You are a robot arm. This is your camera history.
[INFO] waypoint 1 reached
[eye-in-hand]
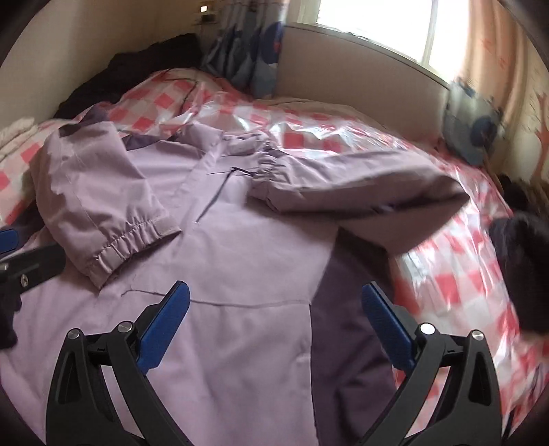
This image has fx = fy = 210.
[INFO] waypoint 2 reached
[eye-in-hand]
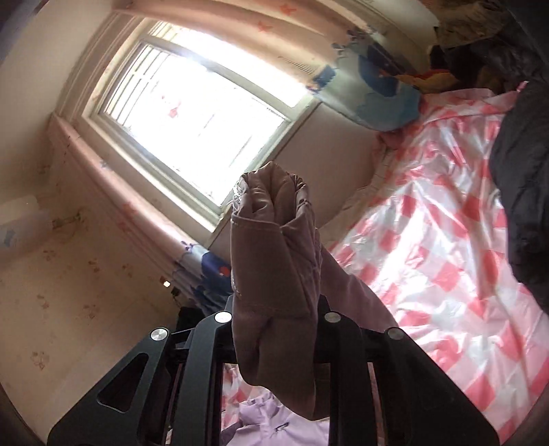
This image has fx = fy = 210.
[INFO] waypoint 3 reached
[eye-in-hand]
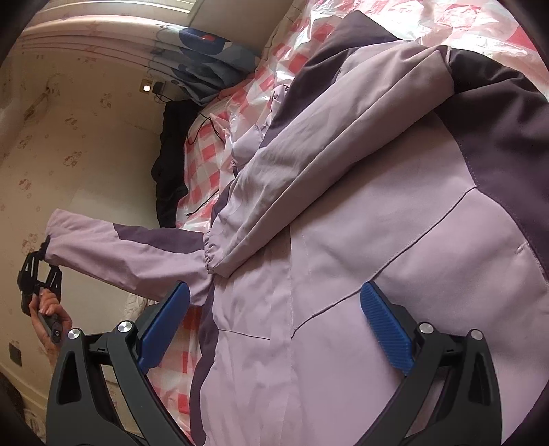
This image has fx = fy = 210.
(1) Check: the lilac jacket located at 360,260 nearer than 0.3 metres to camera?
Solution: Yes
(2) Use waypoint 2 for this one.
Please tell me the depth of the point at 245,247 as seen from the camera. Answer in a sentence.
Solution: That's 0.076 metres.
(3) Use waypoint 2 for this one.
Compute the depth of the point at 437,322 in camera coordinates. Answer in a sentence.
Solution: That's 0.222 metres.
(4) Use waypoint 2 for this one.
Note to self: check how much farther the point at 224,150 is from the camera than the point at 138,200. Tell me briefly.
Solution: By about 0.150 metres.
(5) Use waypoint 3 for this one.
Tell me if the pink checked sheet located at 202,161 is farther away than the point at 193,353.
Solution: Yes
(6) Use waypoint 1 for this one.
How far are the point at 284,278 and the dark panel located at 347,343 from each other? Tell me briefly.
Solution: Estimated: 0.083 metres.
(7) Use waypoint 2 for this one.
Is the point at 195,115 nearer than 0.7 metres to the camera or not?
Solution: No
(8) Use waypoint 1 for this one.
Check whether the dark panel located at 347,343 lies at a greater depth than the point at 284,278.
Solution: No
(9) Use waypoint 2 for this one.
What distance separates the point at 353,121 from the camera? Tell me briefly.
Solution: 0.842 metres from the camera.
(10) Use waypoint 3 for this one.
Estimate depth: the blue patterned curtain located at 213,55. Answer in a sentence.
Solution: It's 0.619 metres away.
